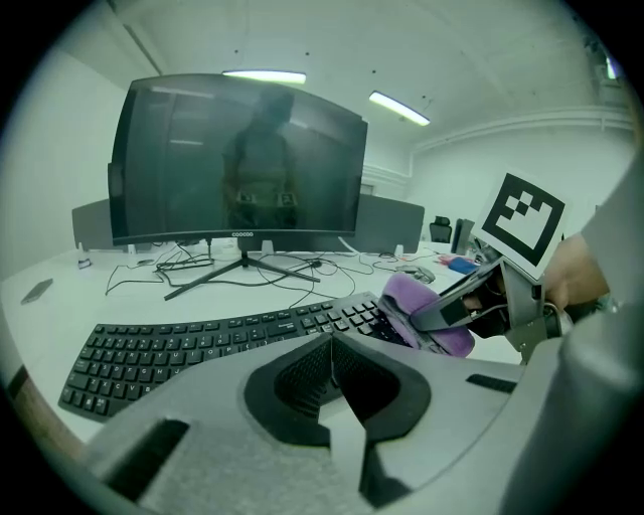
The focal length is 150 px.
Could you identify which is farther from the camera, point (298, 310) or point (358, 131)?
point (358, 131)

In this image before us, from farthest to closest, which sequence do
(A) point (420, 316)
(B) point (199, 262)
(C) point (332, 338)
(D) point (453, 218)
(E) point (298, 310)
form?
(D) point (453, 218), (B) point (199, 262), (E) point (298, 310), (A) point (420, 316), (C) point (332, 338)

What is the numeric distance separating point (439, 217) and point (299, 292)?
3.122m

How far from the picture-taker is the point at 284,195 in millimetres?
319

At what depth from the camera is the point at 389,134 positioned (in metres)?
2.809

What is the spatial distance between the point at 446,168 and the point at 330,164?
11.936 feet

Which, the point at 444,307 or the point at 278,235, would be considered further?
the point at 278,235

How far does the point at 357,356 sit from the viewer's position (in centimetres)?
7.4

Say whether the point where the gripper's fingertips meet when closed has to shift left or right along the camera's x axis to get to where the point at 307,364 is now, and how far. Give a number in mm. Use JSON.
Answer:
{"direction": "left", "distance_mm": 19}

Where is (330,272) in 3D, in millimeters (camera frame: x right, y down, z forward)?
(10, 43, 424)

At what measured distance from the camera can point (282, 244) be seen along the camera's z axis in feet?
1.788

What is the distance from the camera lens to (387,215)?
1.961 feet

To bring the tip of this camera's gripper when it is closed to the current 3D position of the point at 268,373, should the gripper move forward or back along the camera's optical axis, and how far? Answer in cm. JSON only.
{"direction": "back", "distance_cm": 5.6}

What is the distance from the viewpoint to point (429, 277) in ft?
1.234

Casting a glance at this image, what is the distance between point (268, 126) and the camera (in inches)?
9.73

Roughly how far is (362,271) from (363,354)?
0.391 m

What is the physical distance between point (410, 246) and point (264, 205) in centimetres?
64.7

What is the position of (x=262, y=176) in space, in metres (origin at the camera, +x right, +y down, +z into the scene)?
(-0.135, -0.168, 0.281)

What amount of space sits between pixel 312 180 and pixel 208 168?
0.735 ft

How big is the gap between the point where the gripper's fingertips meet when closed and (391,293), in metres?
0.093

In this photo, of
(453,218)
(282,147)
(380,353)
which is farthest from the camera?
(453,218)

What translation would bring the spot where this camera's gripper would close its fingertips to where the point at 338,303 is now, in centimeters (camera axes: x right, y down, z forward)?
(1.0, 1.7, 11.5)

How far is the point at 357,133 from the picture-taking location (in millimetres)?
350

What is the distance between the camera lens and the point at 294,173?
31.2cm

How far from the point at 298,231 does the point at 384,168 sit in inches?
141.93

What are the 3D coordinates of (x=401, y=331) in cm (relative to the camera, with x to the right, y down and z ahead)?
(9.7, 9.7, 17.4)

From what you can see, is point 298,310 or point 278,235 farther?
point 278,235
